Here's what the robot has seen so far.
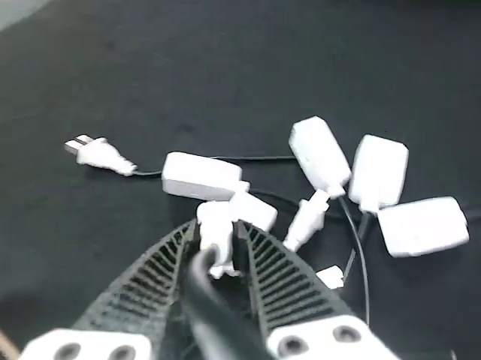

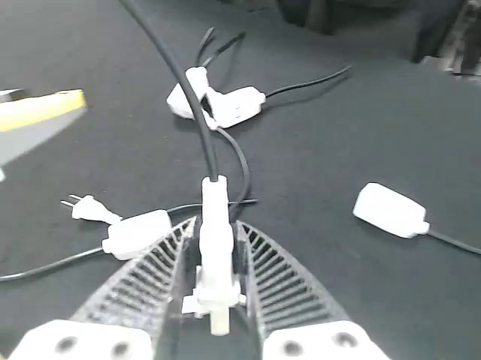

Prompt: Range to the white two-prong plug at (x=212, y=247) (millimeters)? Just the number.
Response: 118

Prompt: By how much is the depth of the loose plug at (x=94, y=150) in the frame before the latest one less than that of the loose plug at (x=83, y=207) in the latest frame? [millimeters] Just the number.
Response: 50

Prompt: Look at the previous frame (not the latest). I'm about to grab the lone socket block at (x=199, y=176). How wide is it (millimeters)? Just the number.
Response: 29

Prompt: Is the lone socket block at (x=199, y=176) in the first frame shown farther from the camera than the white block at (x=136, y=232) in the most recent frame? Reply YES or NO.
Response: NO

